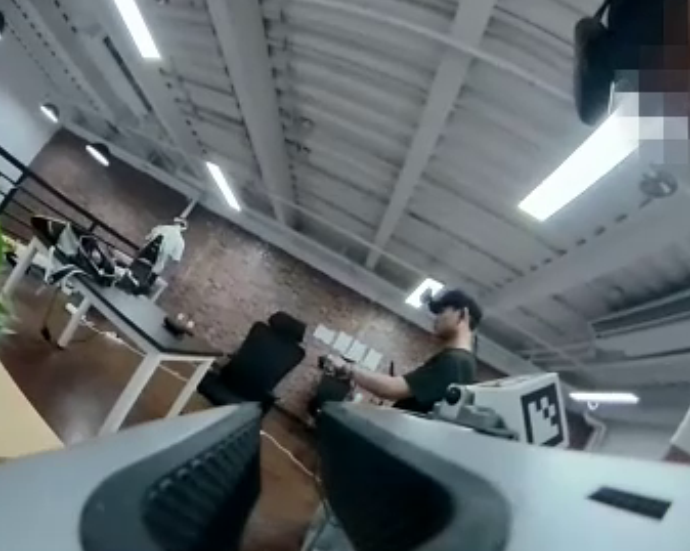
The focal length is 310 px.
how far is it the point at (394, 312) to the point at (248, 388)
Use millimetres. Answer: approx 3189mm
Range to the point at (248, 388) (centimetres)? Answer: It's about 222.0cm away.
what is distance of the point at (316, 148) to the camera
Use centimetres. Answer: Around 318.3cm.
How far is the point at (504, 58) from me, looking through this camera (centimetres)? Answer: Around 147.0cm.
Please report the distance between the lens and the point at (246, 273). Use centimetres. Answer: Estimated at 489.3cm.
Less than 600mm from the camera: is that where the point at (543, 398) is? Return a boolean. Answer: true
